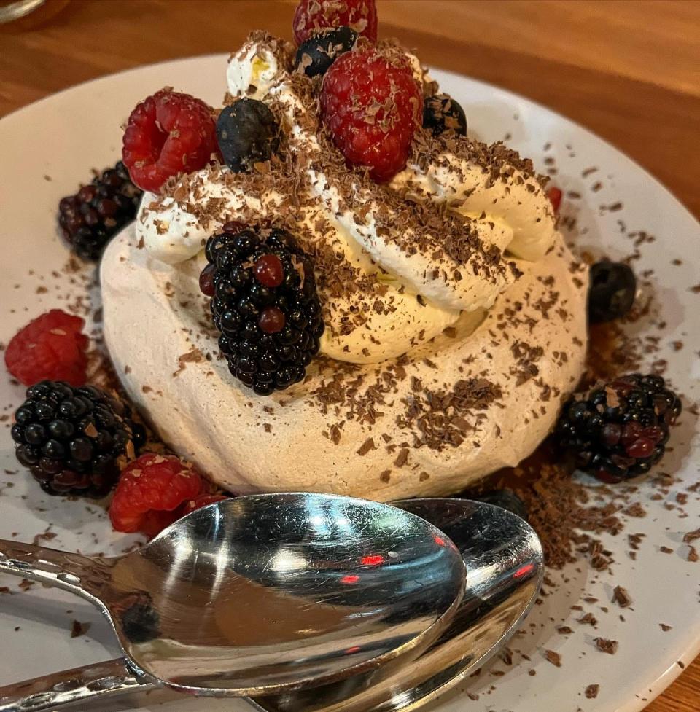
Operator: Ignore everything else; how wide is the dessert on plate at pixel (382,291)?
[a] 0.044 m
[b] 0.195 m
[c] 0.092 m
[d] 0.413 m
Robot: [c] 0.092 m
Operator: I'm about to grab the blackberry at pixel (262,306). How wide is it?
[a] 0.018 m
[b] 0.036 m
Robot: [a] 0.018 m
Operator: Can the hand, opened 0.03 m, get around the raspberry at pixel (372,110)?
[a] Yes
[b] No
Robot: [a] Yes
Operator: Calculate the distance from the white meringue base at pixel (298,415) to the raspberry at pixel (372,110).
[a] 0.091 m
[b] 0.142 m
[c] 0.037 m
[d] 0.058 m
Robot: [d] 0.058 m
Operator: Give me the range from the camera to the blackberry at pixel (262,306).
[a] 0.110 m
[b] 0.159 m
Robot: [b] 0.159 m
Operator: Any idea how wide the blueberry at pixel (246,134) is?
Robot: 0.011 m
Operator: How long do you think the blackberry at pixel (262,306) is?
Robot: 0.029 m
Operator: What is the distance between the blackberry at pixel (262,306) and the blueberry at pixel (246,134), measured point to point?
[a] 0.016 m
[b] 0.034 m
[c] 0.075 m
Robot: [b] 0.034 m
